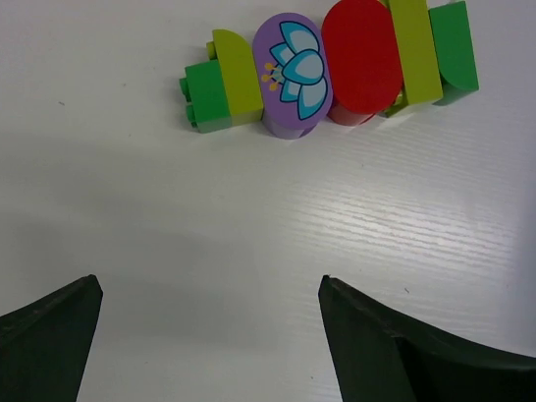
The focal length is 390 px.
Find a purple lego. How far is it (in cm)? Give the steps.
Position in the image: (288, 49)
Edges: (260, 80), (328, 70)
Span in the image = sqrt((328 - 260)**2 + (80 - 70)**2) = 69 px
Physical span ~ 3.7 cm
Depth = focal length * physical span / span in the image = 390 * 3.7 / 69 = 20.9 cm
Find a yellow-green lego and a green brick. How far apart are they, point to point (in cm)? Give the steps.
Yellow-green lego: pixel (229, 48), depth ~ 20.8 cm
Green brick: pixel (203, 84), depth ~ 21.0 cm
Difference across the image ~ 2.3 cm
Depth difference = 21.0 - 20.8 = 0.2 cm
Straight-line distance = sqrt(difference across the image**2 + depth difference**2) = sqrt(2.3**2 + 0.2**2) = 2.3 cm
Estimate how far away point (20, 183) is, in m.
0.251
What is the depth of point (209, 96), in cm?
21.0
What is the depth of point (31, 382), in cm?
9.7
